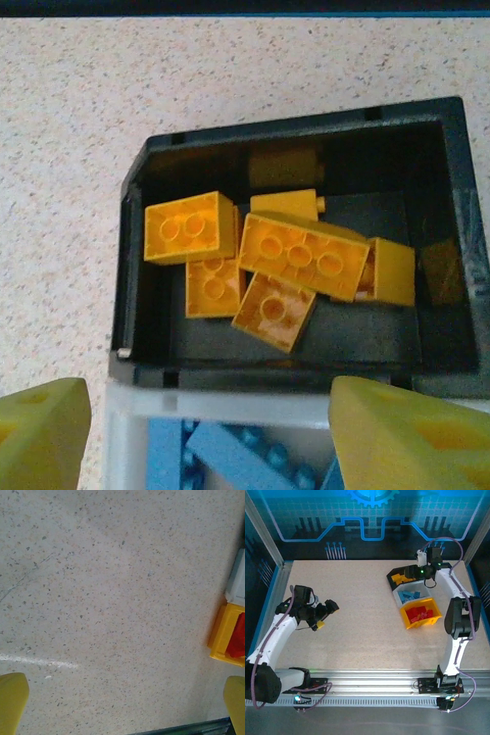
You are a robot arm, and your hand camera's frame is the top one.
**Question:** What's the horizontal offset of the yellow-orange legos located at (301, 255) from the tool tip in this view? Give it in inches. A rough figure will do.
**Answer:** Right by 2 in

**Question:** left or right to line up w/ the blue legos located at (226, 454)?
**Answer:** Right

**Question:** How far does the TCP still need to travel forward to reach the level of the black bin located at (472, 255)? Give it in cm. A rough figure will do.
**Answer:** 6 cm

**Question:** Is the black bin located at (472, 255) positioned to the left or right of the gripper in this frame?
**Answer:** Right

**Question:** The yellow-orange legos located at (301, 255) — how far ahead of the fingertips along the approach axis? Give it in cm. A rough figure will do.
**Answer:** 12 cm

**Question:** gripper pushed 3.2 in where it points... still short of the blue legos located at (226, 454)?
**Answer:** Nope

